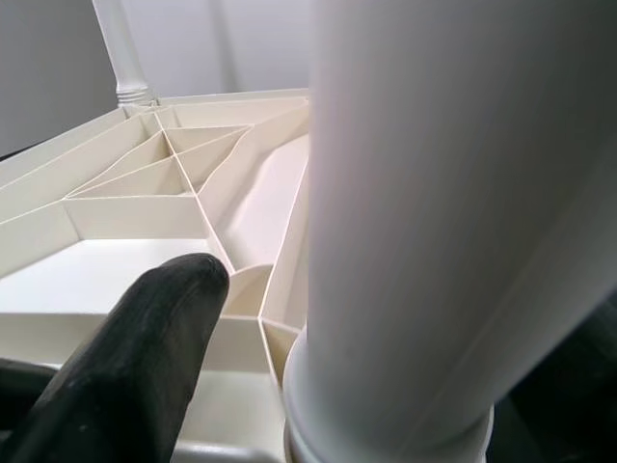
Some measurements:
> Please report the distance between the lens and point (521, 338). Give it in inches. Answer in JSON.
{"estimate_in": 2.6}
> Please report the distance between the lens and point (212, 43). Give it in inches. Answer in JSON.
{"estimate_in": 25.4}
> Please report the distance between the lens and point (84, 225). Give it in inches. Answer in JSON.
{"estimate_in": 9.9}
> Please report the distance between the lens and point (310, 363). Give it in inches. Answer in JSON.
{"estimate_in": 2.7}
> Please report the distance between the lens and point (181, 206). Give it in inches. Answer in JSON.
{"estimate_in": 9.7}
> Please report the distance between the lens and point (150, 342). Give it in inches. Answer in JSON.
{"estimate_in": 2.4}
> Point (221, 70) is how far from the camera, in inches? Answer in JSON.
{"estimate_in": 26.0}
